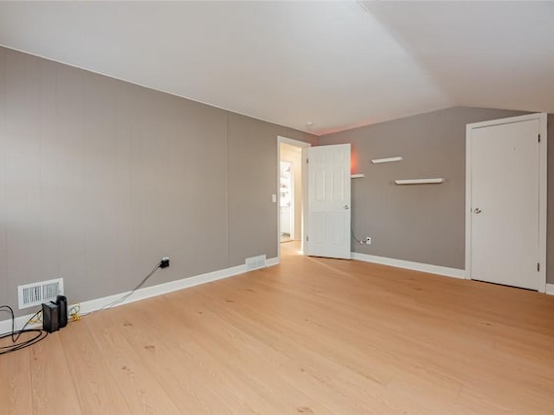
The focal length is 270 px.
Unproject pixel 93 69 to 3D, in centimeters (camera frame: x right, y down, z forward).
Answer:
(-181, -136, 258)

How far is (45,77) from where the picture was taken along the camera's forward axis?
92.5 inches

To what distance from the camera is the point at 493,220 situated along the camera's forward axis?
3625 mm

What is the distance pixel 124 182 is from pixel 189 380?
2115 mm

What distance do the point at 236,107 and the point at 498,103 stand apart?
127 inches

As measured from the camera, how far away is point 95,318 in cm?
247

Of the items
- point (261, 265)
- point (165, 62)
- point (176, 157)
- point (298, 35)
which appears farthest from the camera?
point (261, 265)

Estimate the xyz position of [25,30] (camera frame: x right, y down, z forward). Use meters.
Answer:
(-1.90, -1.34, 1.96)

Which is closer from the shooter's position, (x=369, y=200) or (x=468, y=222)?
(x=468, y=222)

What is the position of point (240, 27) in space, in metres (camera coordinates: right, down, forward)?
(-0.27, -1.32, 1.96)

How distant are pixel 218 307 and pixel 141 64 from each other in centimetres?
251

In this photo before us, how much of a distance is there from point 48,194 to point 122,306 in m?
1.31

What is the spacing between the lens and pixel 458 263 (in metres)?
3.91

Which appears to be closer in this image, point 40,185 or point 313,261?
point 40,185

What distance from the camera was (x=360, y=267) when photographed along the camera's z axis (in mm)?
4389

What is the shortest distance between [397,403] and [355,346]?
573 millimetres

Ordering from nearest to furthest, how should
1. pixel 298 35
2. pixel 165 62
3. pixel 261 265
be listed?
1. pixel 298 35
2. pixel 165 62
3. pixel 261 265

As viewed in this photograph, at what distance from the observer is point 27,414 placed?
1358mm

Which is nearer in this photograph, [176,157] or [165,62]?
[165,62]

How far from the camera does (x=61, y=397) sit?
1.48m

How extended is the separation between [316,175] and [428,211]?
6.42 feet

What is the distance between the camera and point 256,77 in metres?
2.79

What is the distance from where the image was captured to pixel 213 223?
3.68m
